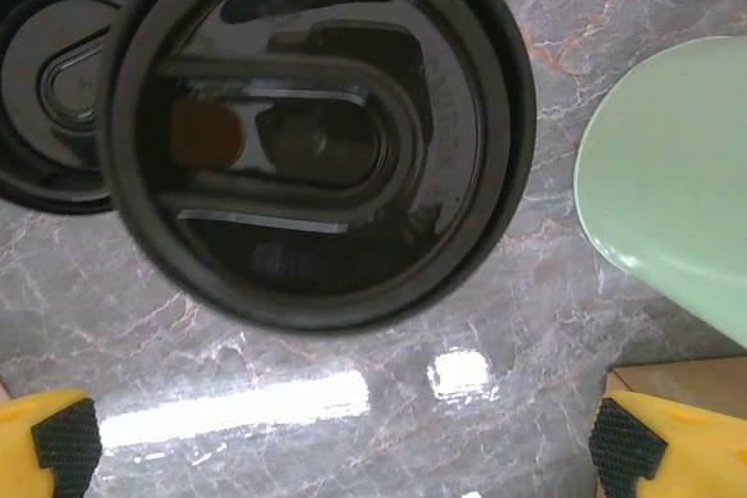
Operator: Which horizontal direction in the frame leads the loose lid located at (x=31, y=63) to the takeout coffee located at (x=312, y=127)?
Robot: Right.
Operator: In comparison to the loose lid located at (x=31, y=63), how is the takeout coffee located at (x=312, y=127) placed relative to the camera: farther or closer?
Robot: Closer.
